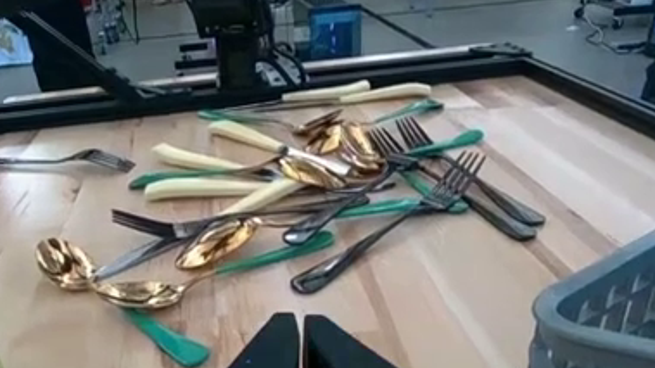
Query: Give the two-axis move, ignoring depth, that centers the gripper on the smooth green handle seen at (177, 346). Give it in cm.
Result: 5.3 left / 11.4 down
Query: Forward distance along the tool axis, fingertips to the smooth green handle seen at (177, 346)? Give it in cm. Digits only.
Result: 18.7
